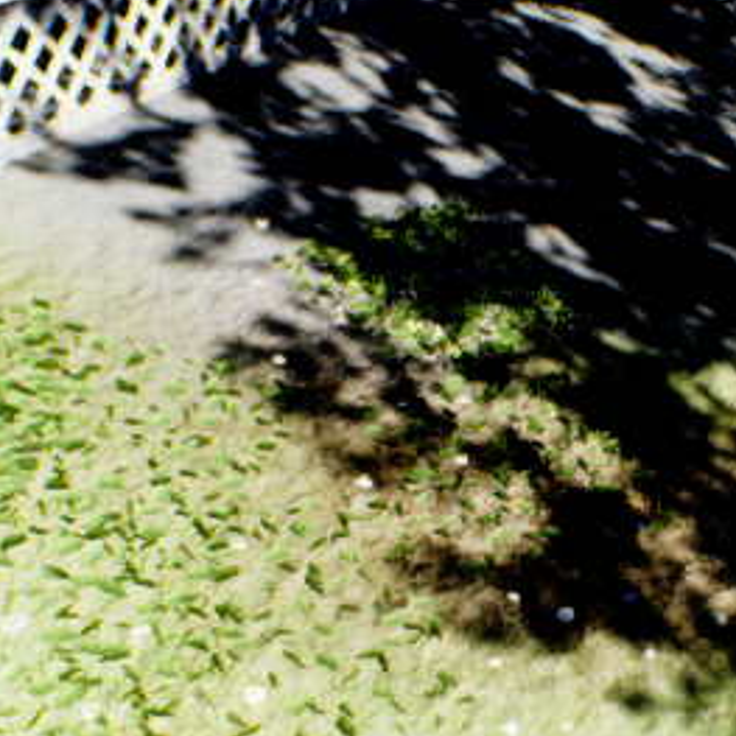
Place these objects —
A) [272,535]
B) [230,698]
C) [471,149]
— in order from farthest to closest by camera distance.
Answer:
[471,149] > [272,535] > [230,698]

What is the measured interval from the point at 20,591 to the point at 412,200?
4.00 m

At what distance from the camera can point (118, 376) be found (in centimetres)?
496

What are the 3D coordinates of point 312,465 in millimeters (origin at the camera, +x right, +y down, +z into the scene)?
(-243, 510, 4578)

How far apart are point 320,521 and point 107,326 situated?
1731 millimetres

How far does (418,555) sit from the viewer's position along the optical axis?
4169mm

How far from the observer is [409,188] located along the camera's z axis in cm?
694

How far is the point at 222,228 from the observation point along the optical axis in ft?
20.3

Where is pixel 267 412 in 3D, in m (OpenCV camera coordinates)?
(-0.47, 0.27, 4.86)

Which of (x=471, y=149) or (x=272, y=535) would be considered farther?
(x=471, y=149)

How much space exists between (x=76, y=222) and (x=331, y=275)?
1.47m

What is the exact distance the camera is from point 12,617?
3.73 metres

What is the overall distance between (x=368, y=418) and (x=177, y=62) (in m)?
4.22

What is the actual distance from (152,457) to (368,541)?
1053 mm

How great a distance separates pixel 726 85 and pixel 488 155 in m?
4.00

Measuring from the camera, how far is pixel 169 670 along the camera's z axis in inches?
141

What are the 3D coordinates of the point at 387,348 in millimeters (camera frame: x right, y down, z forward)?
(152, -81, 5310)

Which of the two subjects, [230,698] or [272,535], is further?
[272,535]

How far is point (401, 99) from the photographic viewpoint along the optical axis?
8.14 meters

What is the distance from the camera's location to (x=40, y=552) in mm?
4015

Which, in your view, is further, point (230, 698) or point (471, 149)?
point (471, 149)

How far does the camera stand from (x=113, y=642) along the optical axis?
11.9 ft

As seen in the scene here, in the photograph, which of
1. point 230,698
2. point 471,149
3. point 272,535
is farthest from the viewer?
point 471,149
